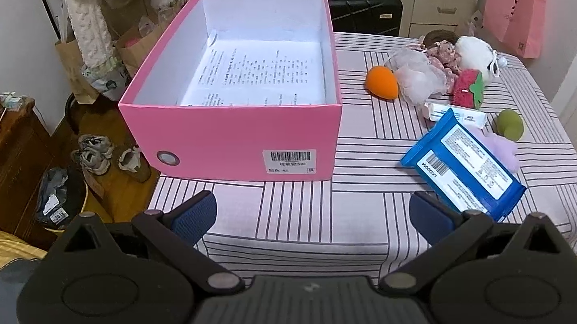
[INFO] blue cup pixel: can't see any blue cup
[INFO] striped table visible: Y
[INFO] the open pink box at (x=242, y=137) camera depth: 26.1cm
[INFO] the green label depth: not in the image
